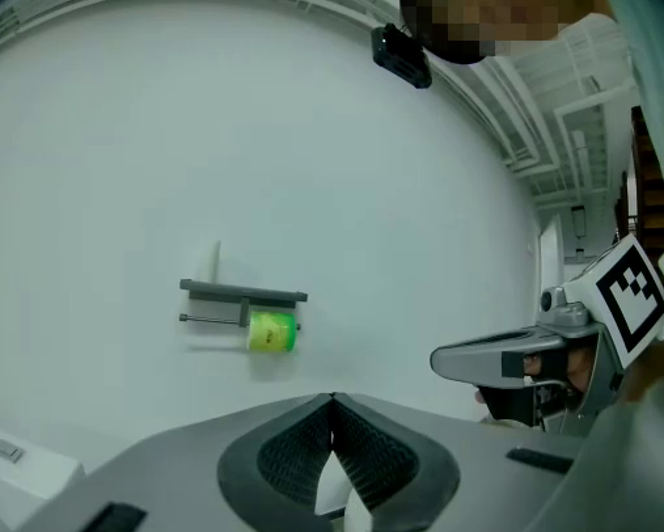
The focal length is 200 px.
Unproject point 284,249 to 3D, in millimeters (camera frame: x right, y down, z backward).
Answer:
(-131, -47, -545)

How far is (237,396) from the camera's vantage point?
444 millimetres

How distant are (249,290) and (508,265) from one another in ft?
5.859

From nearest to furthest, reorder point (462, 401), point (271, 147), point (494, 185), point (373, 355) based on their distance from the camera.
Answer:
point (271, 147) → point (373, 355) → point (462, 401) → point (494, 185)

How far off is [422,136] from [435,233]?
0.510 metres

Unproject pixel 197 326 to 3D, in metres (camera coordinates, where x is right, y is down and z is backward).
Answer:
(-0.342, 0.145, -0.426)

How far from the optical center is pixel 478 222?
3.407ft

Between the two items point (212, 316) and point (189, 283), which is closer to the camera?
point (189, 283)

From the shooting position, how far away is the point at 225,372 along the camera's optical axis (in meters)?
0.441

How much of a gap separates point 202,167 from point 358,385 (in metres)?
0.831

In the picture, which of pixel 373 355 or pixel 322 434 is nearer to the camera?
pixel 322 434

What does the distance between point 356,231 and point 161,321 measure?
61.8 centimetres

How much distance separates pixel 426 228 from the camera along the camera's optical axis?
2.633 ft

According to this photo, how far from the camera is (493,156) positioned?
134.2 cm

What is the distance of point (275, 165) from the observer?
1.806 feet

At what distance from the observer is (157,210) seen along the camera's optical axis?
0.403m

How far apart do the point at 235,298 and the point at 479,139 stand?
1.966 metres

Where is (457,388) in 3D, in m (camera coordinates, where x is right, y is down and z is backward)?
(0.725, 0.680, -0.877)

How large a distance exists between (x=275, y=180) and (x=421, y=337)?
2.593 feet

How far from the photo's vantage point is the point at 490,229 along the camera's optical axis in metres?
1.115

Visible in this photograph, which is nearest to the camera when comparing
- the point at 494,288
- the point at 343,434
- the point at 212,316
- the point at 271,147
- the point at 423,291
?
the point at 343,434

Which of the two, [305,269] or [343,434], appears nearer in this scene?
[343,434]

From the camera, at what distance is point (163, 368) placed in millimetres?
369
